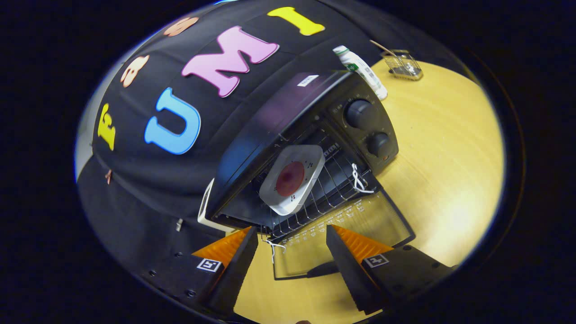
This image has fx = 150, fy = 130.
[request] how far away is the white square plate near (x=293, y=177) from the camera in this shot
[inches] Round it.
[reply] The camera is 11 in from the white square plate near (x=293, y=177).
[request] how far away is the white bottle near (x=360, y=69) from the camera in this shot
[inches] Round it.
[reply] The camera is 9 in from the white bottle near (x=360, y=69).
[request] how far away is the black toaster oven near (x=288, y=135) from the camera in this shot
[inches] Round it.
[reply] The camera is 6 in from the black toaster oven near (x=288, y=135).
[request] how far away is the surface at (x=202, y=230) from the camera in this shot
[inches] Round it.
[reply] The camera is 34 in from the surface at (x=202, y=230).
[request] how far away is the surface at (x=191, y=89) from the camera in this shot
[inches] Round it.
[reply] The camera is 18 in from the surface at (x=191, y=89).
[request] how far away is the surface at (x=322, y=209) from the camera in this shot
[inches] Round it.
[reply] The camera is 9 in from the surface at (x=322, y=209).
